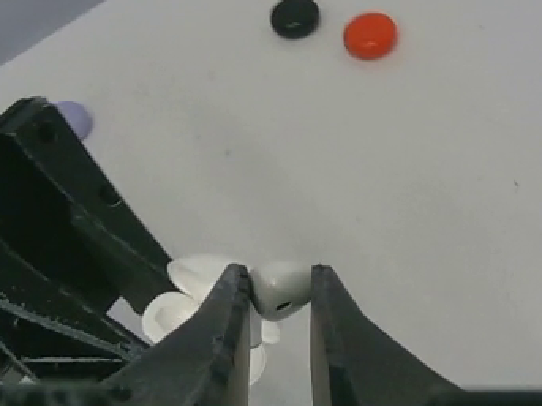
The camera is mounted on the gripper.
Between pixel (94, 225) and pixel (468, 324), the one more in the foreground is pixel (94, 225).
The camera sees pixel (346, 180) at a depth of 49 centimeters.
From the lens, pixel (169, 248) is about 49 centimeters away.
